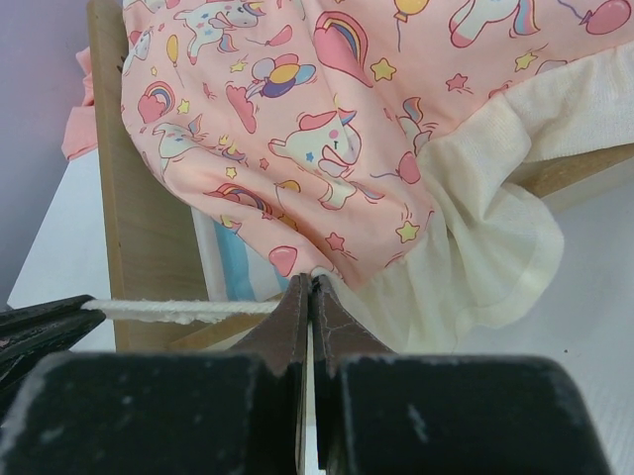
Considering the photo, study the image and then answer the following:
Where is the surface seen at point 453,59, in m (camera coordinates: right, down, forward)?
(0.059, -0.078, 0.167)

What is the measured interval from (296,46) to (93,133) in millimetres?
490

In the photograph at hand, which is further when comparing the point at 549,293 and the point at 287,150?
the point at 549,293

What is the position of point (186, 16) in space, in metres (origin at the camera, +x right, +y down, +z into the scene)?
(-0.079, -0.136, 0.234)

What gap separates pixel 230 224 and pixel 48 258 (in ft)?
1.619

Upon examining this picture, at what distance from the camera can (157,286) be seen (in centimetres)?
27.2

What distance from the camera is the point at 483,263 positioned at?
0.587 feet

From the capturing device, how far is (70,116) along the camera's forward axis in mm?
602

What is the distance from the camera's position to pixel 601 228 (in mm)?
268

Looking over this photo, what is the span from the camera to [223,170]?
18.4 centimetres

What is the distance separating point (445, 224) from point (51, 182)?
0.661 m

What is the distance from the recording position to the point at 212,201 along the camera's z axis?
0.596 ft

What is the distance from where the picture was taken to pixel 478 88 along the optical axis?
0.575 ft

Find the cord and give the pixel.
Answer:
[188, 309]

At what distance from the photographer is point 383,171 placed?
0.157 meters

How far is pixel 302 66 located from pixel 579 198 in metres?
0.162

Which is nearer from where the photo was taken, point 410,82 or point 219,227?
point 410,82

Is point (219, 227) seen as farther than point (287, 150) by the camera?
Yes
